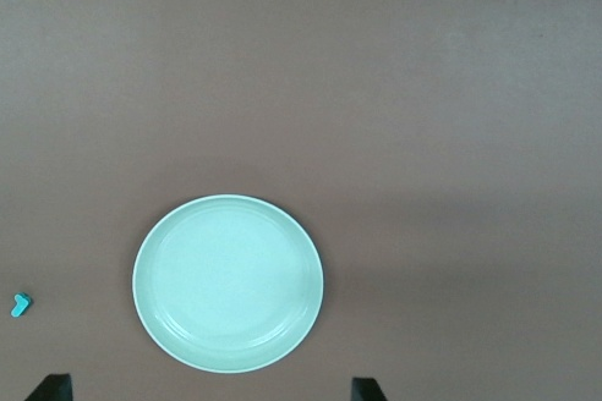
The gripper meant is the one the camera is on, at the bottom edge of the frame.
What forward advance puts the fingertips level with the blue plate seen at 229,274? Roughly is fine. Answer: Something like 35 centimeters.
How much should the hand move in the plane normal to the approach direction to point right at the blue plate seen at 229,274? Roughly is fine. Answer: The gripper should go 1 centimeter left and 4 centimeters down.
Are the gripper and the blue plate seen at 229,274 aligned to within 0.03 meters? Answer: Nope
